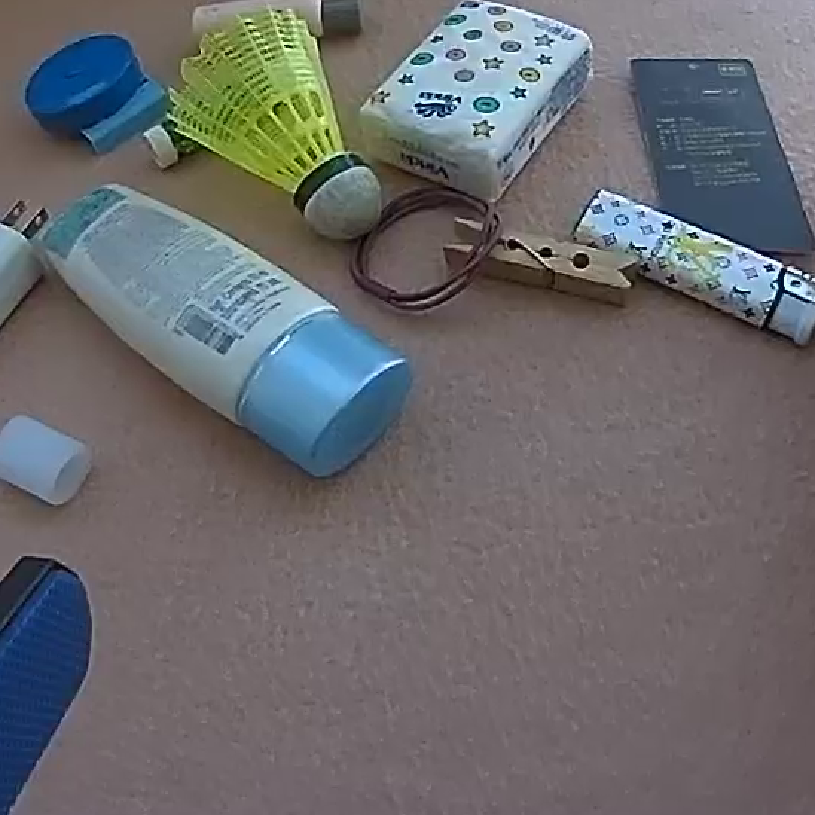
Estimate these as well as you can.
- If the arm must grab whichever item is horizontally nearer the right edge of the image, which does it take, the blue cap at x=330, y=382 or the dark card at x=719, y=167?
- The dark card
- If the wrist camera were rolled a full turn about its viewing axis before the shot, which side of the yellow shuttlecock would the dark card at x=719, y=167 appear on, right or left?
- Right
